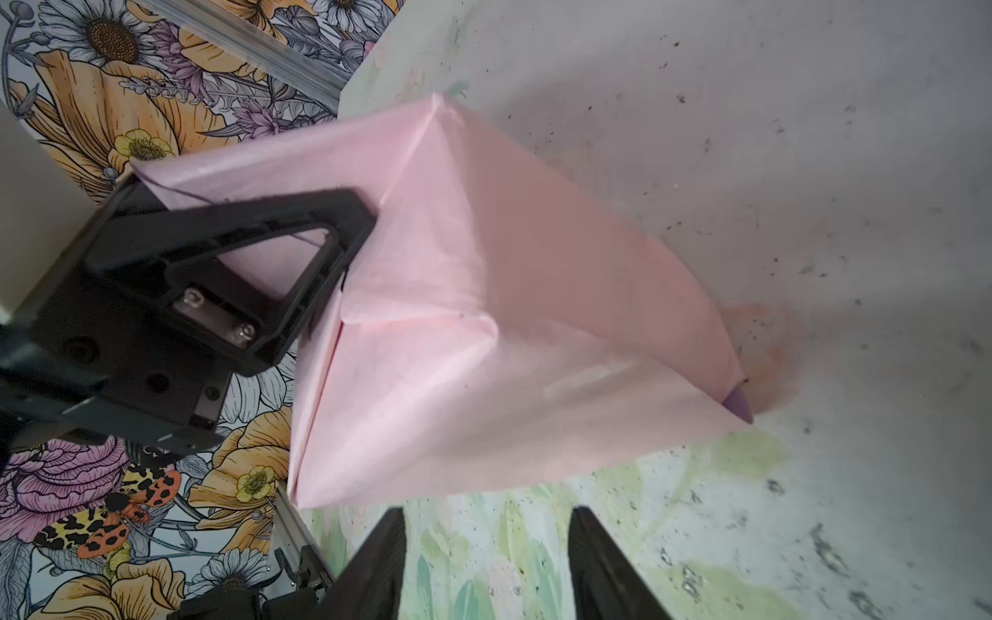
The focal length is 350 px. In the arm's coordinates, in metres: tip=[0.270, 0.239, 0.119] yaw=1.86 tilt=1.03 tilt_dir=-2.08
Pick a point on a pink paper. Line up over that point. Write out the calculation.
Pink paper: pixel (518, 350)
Going straight down, the gripper lands at: (657, 473)
Error right in the picture ≈ 0.027 m, after correcting for the viewing angle (in raw pixels, the point is left of the landing spot)
Error up in the picture ≈ 0.042 m
Picture right, in the arm's axes = (cos(yaw), sin(yaw)) = (cos(1.86), sin(1.86)) = (-0.285, 0.958)
Picture up, in the arm's axes = (-sin(yaw), cos(yaw)) = (-0.958, -0.285)
Move = error right × picture right + error up × picture up = 0.027 × (-0.285, 0.958) + 0.042 × (-0.958, -0.285) = (-0.048, 0.014) m
Target = tip + move = (0.270, 0.239) + (-0.048, 0.014) = (0.222, 0.253) m
Distance to move = √((-0.048)² + 0.014²) = 0.050 m
Lined up already (within 0.02 m)? 0.050 ≥ 0.02, so no
